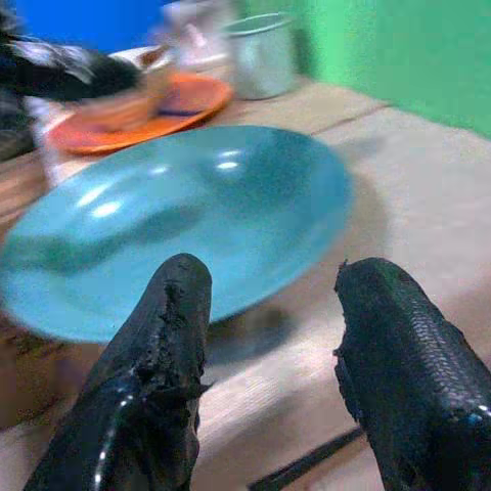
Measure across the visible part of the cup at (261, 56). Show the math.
Physical size ≈ 6.7 cm
Edge pixels: (233, 61), (293, 51)
Apparent size = sqrt((293 - 233)^2 + (61 - 51)^2) = 61 px
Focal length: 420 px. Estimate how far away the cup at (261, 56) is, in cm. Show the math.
Depth = focal length * physical size / apparent size = 420 * 6.7 / 61 = 46.1 cm
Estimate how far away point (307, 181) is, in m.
0.28
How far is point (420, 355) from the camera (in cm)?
6.4
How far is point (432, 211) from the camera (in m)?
0.26
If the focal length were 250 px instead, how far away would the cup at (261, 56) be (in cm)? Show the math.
Depth = focal length * physical size / apparent size = 250 * 6.7 / 61 = 27.5 cm
